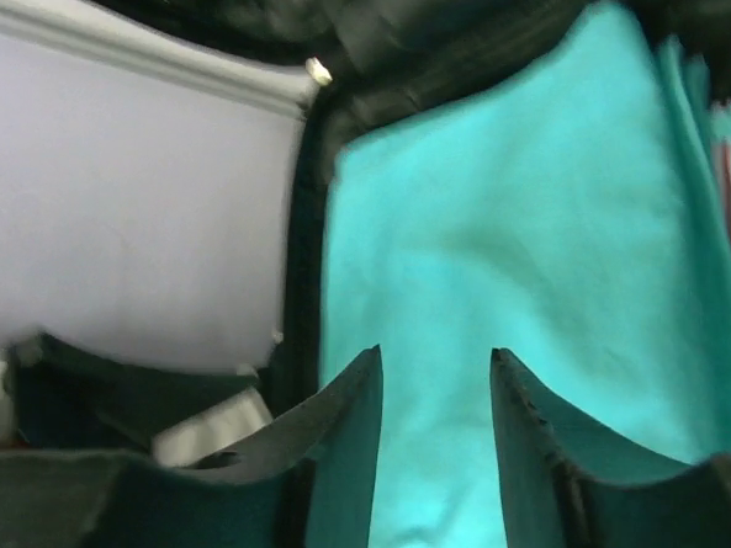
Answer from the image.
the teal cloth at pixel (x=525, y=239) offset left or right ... 0.041 meters right
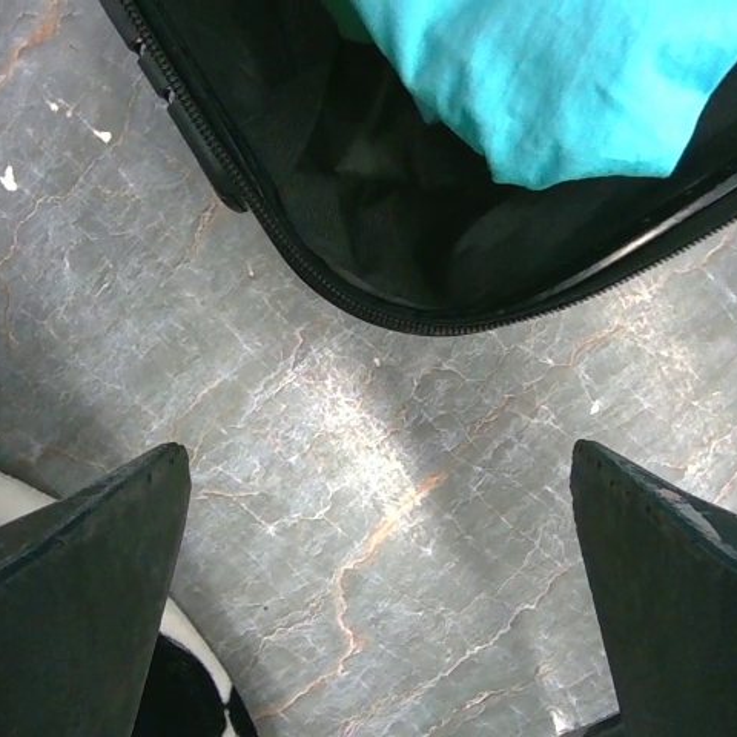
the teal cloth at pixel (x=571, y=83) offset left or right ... 0.053 meters right
